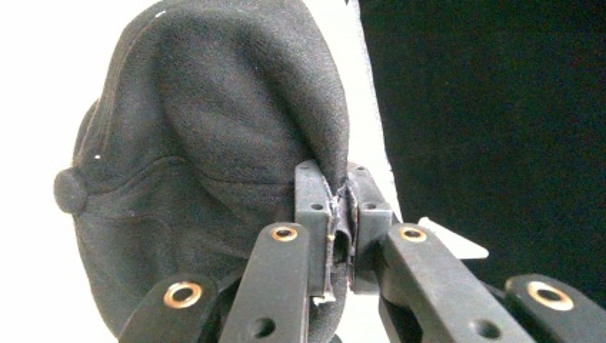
Distance between pixel (x=540, y=243) and pixel (x=592, y=152) please
I need it in cm.
=> 31.2 cm.
Pixel (x=35, y=253) and pixel (x=592, y=152): which one is nearer to the camera?
=> Pixel (x=35, y=253).
Tell me the distance between the camera and pixel (x=462, y=106). I need it in cm.
=> 109.7 cm.
Estimate how far from the lens pixel (x=540, y=243) is. I need it in cm.
=> 97.7 cm.
Is the distance from the camera to pixel (x=229, y=142) greater than the distance to pixel (x=36, y=47)? True or false?
=> False.
Work out how far pixel (x=35, y=253) is from pixel (x=462, y=106). I need it in cm.
=> 119.0 cm.
how far pixel (x=229, y=142) from pixel (x=72, y=105)
I need it in cm.
=> 30.9 cm.
